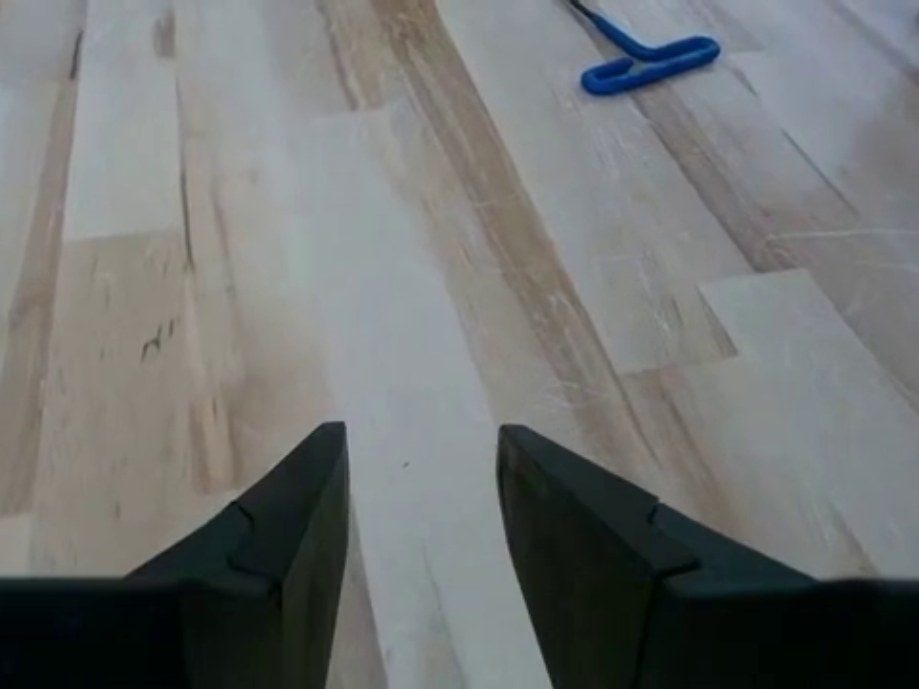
<question>Would the gripper still be short of the blue T-handled key after advancing 11 cm in the direction it points? True or false?</question>
<answer>True</answer>
<question>Looking at the wrist feed, should the fingers be moved up or down to point at the blue T-handled key?</question>
<answer>up</answer>
<question>Does the blue T-handled key appear on the right-hand side relative to the gripper? True or false?</question>
<answer>True</answer>
